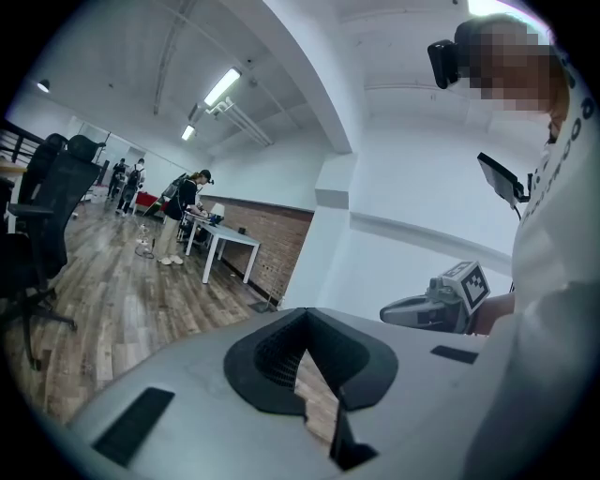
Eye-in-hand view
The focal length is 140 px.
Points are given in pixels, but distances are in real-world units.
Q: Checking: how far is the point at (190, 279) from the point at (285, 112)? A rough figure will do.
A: 121 in
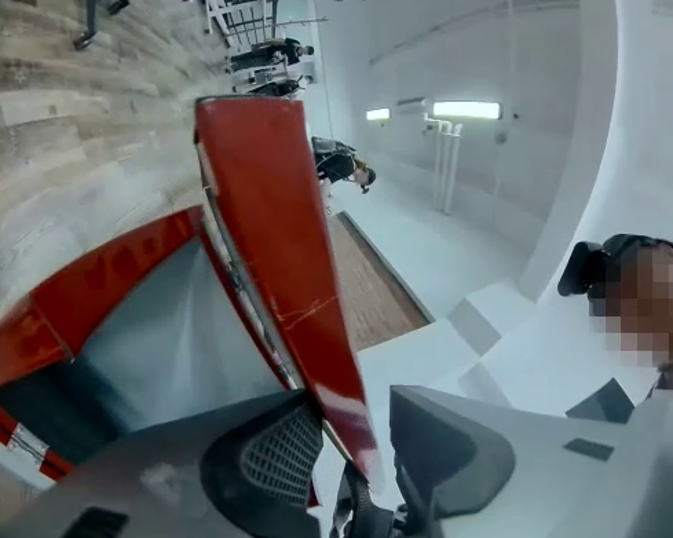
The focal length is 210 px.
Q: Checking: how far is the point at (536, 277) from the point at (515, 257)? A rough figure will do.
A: 38 in
